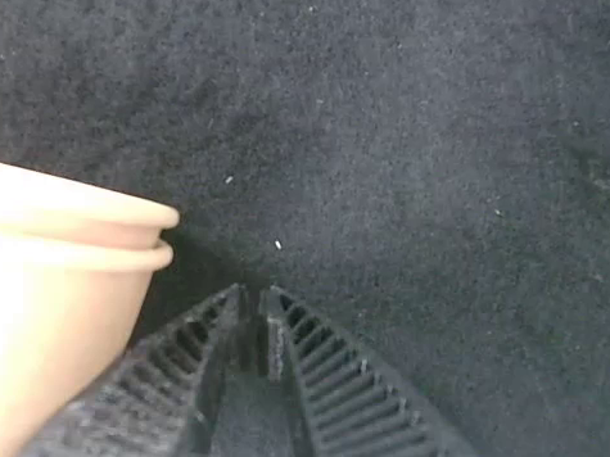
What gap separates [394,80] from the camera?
14.0cm

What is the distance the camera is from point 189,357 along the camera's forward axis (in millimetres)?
105

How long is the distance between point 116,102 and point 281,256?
5.4 cm

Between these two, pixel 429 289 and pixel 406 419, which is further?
pixel 429 289

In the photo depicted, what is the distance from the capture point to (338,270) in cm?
13.8

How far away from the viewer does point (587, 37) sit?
0.142 metres

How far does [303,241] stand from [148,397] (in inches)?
2.23

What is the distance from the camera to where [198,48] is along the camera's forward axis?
0.138 meters

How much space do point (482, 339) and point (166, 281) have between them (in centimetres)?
7.5

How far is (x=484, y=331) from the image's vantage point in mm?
139

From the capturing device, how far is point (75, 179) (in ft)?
0.444

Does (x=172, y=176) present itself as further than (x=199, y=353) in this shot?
Yes

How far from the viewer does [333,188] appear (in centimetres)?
13.8

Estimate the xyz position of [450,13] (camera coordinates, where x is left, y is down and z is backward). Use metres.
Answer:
(-0.035, -0.052, -0.141)

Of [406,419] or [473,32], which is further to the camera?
[473,32]

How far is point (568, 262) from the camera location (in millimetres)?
140

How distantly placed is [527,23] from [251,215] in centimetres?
8.0

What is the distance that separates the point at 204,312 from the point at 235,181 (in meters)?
0.036

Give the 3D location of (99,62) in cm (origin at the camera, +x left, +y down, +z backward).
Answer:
(4.9, -4.0, -13.7)

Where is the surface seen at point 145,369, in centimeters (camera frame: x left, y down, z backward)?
(2.7, 2.4, -9.8)

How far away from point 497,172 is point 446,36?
0.035 meters
